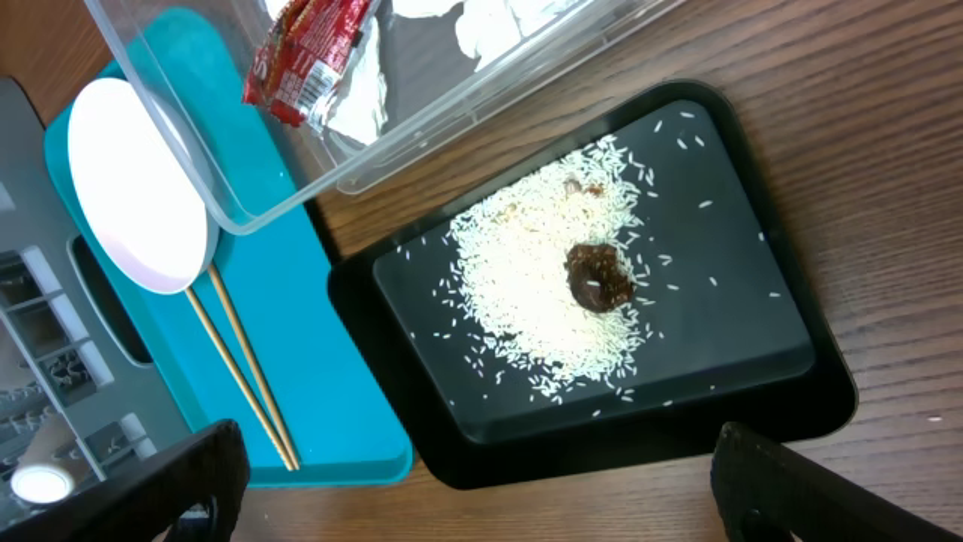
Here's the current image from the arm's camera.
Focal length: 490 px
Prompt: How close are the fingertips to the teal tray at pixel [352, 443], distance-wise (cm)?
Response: about 39.5 cm

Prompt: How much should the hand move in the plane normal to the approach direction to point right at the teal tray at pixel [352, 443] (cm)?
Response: left: 11.7 cm and down: 26.3 cm

